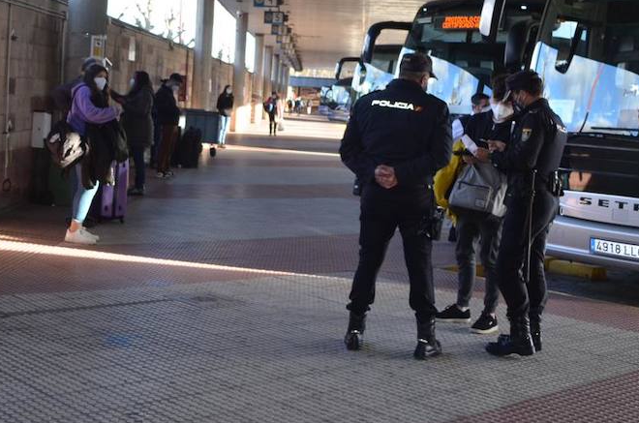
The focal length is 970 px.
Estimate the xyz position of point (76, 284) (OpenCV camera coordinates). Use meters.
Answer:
(-2.02, 0.61, 7.96)

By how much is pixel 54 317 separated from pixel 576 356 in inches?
143

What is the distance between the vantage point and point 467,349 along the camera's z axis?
6971mm

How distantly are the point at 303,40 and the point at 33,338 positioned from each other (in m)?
54.5

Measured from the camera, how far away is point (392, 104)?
6.25m

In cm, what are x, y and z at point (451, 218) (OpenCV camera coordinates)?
(106, 5, 816)

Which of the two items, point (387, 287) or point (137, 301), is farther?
point (387, 287)

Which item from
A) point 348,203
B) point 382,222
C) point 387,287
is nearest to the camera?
point 382,222

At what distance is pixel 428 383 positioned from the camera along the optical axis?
6001 mm

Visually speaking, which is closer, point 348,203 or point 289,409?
point 289,409

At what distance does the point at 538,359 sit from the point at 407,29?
11123 millimetres

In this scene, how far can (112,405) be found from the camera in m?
5.07

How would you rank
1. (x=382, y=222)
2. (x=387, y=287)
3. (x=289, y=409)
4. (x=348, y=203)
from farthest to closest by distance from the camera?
(x=348, y=203) > (x=387, y=287) > (x=382, y=222) > (x=289, y=409)

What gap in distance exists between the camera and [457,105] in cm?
1545

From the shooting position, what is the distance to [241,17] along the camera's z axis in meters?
39.6

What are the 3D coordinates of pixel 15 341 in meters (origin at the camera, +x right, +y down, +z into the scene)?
(-1.93, 0.83, 6.10)

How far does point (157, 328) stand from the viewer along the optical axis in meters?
6.72

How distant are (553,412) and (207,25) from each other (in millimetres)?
24394

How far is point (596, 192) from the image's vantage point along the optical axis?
8.87 m

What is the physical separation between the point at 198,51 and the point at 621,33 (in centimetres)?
2039

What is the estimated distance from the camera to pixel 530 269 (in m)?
6.97

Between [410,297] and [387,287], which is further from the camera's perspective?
[387,287]

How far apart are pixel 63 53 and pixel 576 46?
748 cm
